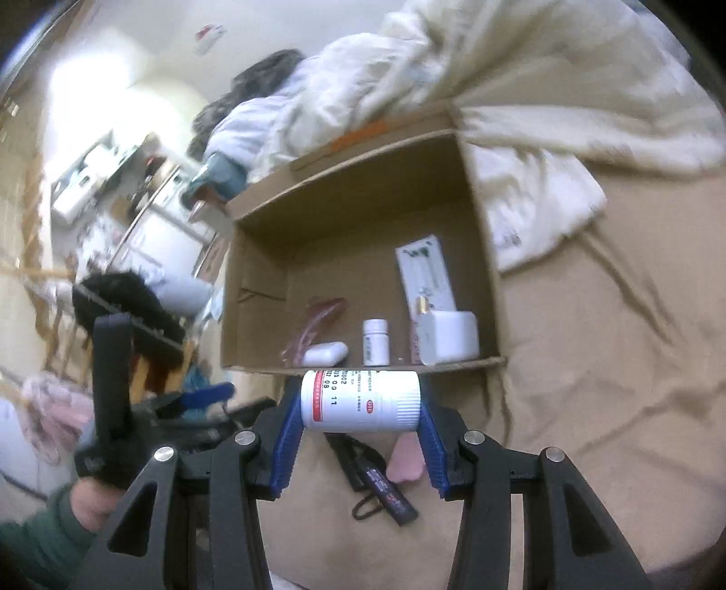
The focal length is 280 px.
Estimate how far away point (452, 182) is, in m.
0.249
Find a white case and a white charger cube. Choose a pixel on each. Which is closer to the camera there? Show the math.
White case: pixel (325, 354), depth ≈ 29.3 cm
White charger cube: pixel (449, 343), depth ≈ 21.1 cm
Compare the depths: 21.1 < 29.3
Answer: white charger cube
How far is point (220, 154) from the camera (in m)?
0.532
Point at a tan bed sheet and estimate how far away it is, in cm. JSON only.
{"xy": [590, 363], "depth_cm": 17.3}
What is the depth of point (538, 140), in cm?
23.3
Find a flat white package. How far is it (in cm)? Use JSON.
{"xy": [427, 272], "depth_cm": 26.6}
